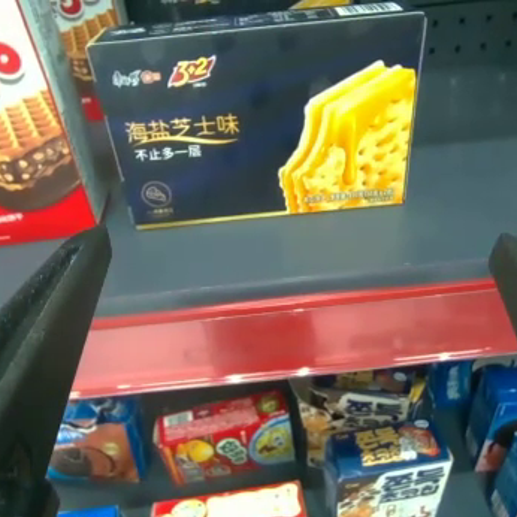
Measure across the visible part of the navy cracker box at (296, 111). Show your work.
Physical size ≈ 15.9 cm
Edges: (109, 129), (414, 101)
Apparent size = √((414 - 109)² + (129 - 101)²) = 306 px
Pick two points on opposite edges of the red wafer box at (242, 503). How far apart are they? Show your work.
Physical size ≈ 15.3 cm
Edges: (156, 503), (302, 503)
Apparent size = 302 - 156 = 146 px
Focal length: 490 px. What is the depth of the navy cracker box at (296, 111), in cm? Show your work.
Distance from the camera = focal length · physical size / apparent size = 490 · 15.9 / 306 = 25.5 cm
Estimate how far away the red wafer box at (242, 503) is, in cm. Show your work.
Distance from the camera = focal length · physical size / apparent size = 490 · 15.3 / 146 = 51.3 cm
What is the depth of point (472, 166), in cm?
31.9
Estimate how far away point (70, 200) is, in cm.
26.6
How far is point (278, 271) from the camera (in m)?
0.249
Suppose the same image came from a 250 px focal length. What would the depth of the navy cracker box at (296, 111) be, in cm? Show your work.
Distance from the camera = focal length · physical size / apparent size = 250 · 15.9 / 306 = 13.0 cm
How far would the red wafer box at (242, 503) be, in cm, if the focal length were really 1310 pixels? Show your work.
Distance from the camera = focal length · physical size / apparent size = 1310 · 15.3 / 146 = 137.3 cm
